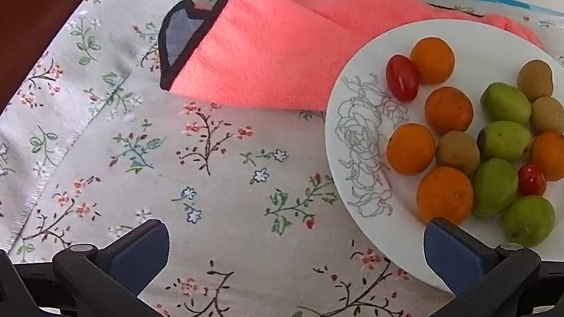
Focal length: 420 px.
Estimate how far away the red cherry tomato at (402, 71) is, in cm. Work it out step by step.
Physical span: about 3.0 cm
Endpoints: (402, 55), (402, 102)
Apparent span = 102 - 55 = 47 px
Depth = focal length * physical span / apparent span = 420 * 3.0 / 47 = 26.8 cm
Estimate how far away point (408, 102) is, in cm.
27.2
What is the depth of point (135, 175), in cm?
25.9
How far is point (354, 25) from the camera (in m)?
0.30
